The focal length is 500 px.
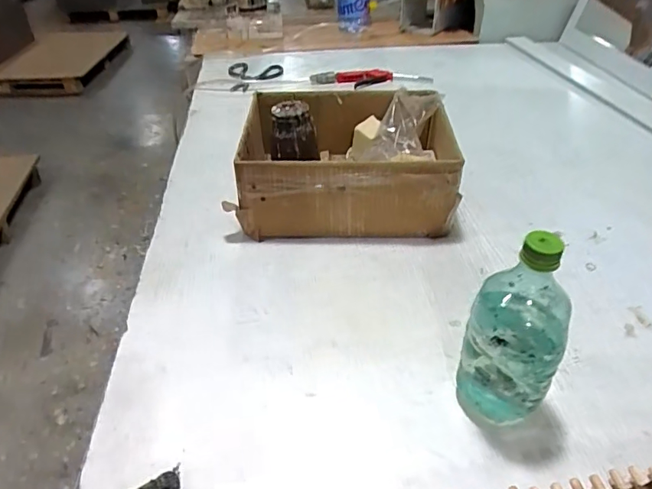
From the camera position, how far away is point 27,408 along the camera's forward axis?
4.931 ft

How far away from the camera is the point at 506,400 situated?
475 millimetres

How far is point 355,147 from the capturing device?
35.58 inches

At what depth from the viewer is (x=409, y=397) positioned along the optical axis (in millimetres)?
531

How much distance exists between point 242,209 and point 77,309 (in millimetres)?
1429

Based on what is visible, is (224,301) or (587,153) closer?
(224,301)

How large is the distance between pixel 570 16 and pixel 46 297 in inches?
80.89

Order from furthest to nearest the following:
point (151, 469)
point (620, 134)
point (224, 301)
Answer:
point (620, 134) → point (224, 301) → point (151, 469)

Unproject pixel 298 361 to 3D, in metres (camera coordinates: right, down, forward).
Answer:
(-0.031, 0.134, 0.570)

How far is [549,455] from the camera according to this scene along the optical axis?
476mm

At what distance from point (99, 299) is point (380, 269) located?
1.54m

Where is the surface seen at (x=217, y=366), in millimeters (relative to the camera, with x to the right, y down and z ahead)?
(-124, 140, 568)

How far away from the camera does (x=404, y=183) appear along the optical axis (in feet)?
2.27

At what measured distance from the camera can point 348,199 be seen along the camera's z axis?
0.72 meters

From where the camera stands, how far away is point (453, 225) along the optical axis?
2.464 feet

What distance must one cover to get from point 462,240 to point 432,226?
0.176 feet

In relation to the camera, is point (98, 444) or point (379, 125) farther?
point (379, 125)

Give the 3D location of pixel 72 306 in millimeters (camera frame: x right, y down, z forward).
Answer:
(-954, 235, 1867)

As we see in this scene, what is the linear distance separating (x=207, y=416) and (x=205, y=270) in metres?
0.24

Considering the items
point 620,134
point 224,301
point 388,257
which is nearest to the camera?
point 224,301

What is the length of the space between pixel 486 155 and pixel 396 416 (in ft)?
1.89

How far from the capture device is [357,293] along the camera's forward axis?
657 mm
